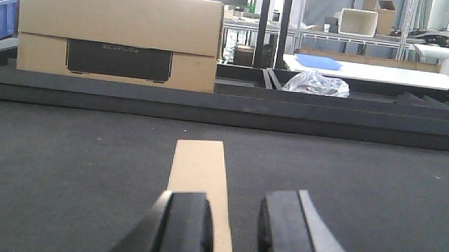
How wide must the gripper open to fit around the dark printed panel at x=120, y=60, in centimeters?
7.4
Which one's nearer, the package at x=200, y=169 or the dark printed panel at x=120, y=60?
package
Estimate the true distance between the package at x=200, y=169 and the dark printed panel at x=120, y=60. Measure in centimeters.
66.7
